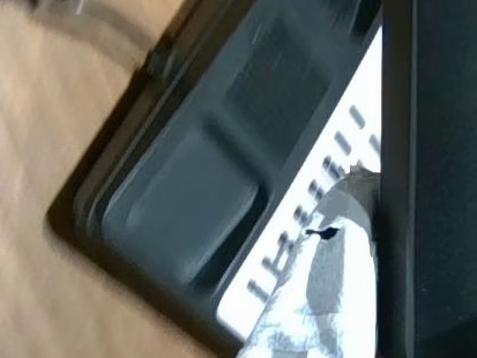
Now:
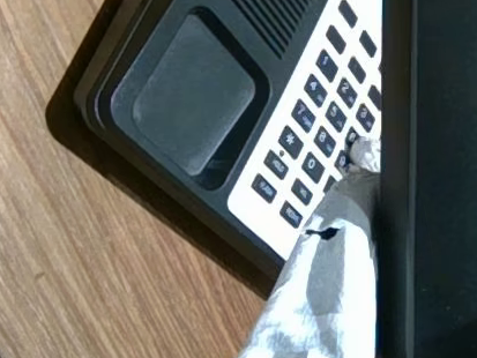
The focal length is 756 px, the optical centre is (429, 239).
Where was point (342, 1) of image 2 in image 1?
[351, 107]
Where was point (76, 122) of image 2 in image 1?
[79, 231]
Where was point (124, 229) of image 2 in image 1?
[120, 330]
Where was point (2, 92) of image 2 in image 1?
[10, 207]
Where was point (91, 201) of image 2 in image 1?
[89, 305]
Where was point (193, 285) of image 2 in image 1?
out of view
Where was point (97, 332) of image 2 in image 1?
out of view
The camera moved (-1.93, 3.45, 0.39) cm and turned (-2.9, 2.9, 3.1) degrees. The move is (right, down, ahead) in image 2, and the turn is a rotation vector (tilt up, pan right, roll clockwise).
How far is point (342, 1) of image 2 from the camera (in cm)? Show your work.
In image 1: (351, 107)
Lens distortion: small
With the camera's turn undone = (351, 107) rotated by (2.9, -2.9, -3.1) degrees = (303, 72)
Shift in y = 72 − 1 = 71 px
Pixels from centre = 72 − 239 = -167 px
Depth = (focal length × move down − pixels from centre × move ahead) / shift = (756 × 3.45 − (-167) × 0.39) / 71 = (2608.2 − (-65.13)) / 71 = 2673.33 / 71 = 37.7 cm
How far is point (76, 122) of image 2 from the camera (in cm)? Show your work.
In image 1: (79, 231)
Lens distortion: small
With the camera's turn undone = (79, 231) rotated by (2.9, -2.9, -3.1) degrees = (30, 213)
Shift in y = 213 − 122 = 91 px
Pixels from centre = 213 − 239 = -26 px
Depth = (focal length × move down − pixels from centre × move ahead) / shift = (756 × 3.45 − (-26) × 0.39) / 91 = (2608.2 − (-10.14)) / 91 = 2618.34 / 91 = 28.8 cm
